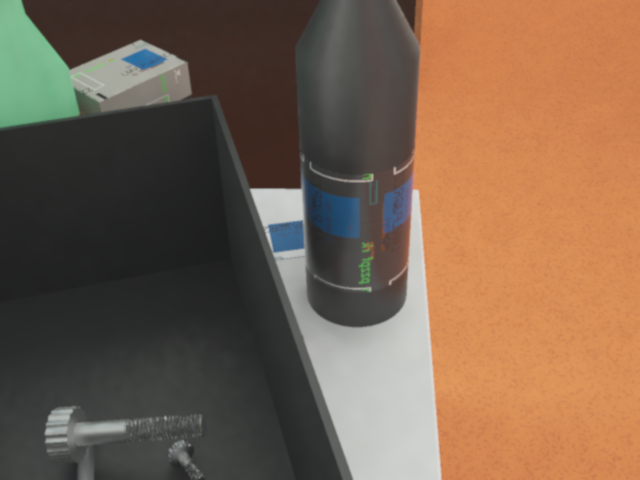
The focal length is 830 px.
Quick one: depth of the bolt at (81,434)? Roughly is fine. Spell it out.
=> fifty-seven centimetres
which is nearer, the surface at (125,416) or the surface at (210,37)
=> the surface at (125,416)
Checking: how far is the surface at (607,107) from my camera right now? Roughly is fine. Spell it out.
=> two hundred thirty-seven centimetres
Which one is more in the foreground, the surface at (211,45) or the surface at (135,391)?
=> the surface at (135,391)
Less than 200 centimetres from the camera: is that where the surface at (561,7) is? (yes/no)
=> no
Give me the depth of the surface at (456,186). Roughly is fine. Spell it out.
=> two hundred nine centimetres
